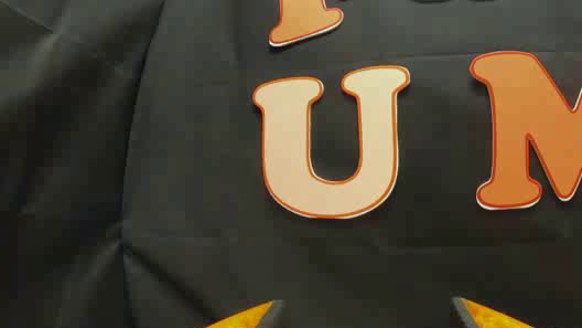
Between the spot at (309, 310) and the spot at (435, 165), which is further from where the shot was taken? Tell me briefly. -> The spot at (309, 310) is further away.
Where along the depth axis is the spot at (135, 287), counting from the camera? Tell me briefly. -> That's 71.5 centimetres.
What's the distance from my viewpoint to the spot at (365, 151)? Tell me briefly. -> Roughly 64.0 centimetres from the viewpoint.
is the camera less than 20 centimetres away from the spot at (518, 202)
Reply YES or NO. -> NO
Please estimate how far the spot at (327, 32) lies from the spot at (309, 310). Tell me briefly. -> About 67.0 centimetres, straight-line.
How far is the spot at (327, 32) from where the picture was taken? Tell me briefly. -> It's 72.4 centimetres away.
Need depth of the spot at (473, 29) from the camera. Tell me briefly. -> Looks like 57.8 centimetres.
How far apart are the spot at (365, 151) and the spot at (135, 287) in real space, point to point? Tell me briefly. -> ~61.7 centimetres
